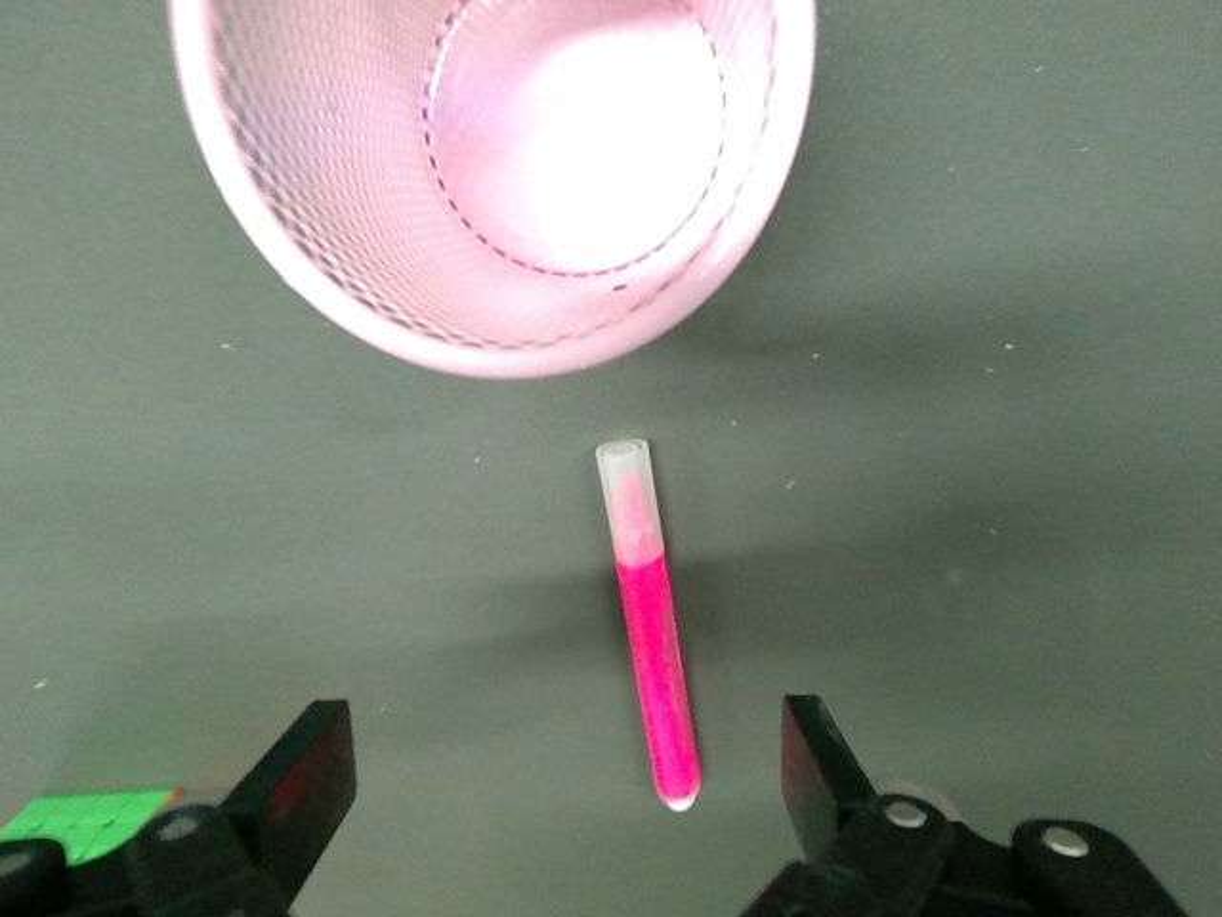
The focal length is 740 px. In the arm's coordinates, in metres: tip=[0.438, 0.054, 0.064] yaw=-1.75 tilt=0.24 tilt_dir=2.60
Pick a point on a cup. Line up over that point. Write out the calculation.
Cup: pixel (308, 211)
Where the gripper would land: (605, 584)
Offset right in the picture: about -0.038 m
Offset up in the picture: about 0.113 m
Picture right, in the arm's axes = (cos(yaw), sin(yaw)) = (cos(-1.75), sin(-1.75)) = (-0.178, -0.984)
Picture up, in the arm's axes = (-sin(yaw), cos(yaw)) = (0.984, -0.178)
Move = offset right * picture right + offset up * picture up = -0.038 * (-0.178, -0.984) + 0.113 * (0.984, -0.178) = (0.118, 0.017) m
New position = tip + move = (0.438, 0.054) + (0.118, 0.017) = (0.556, 0.071) m
Distance to move = sqrt(0.118^2 + 0.017^2) = 0.119 m
Lined up before the move (within 0.02 m)? 0.119 >= 0.02, so no
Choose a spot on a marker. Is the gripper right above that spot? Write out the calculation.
Marker: pixel (652, 631)
Where the gripper would land: (605, 584)
Offset right in the picture: about 0.015 m
Offset up in the picture: about -0.012 m
Picture right, in the arm's axes = (cos(yaw), sin(yaw)) = (cos(-1.75), sin(-1.75)) = (-0.178, -0.984)
Picture up, in the arm's axes = (-sin(yaw), cos(yaw)) = (0.984, -0.178)
Move = offset right * picture right + offset up * picture up = 0.015 * (-0.178, -0.984) + (-0.012) * (0.984, -0.178) = (-0.014, -0.013) m
New position = tip + move = (0.438, 0.054) + (-0.014, -0.013) = (0.424, 0.041) m
Distance to move = sqrt((-0.014)^2 + (-0.013)^2) = 0.019 m
Lined up (within 0.02 m)? 0.019 < 0.02, so yes
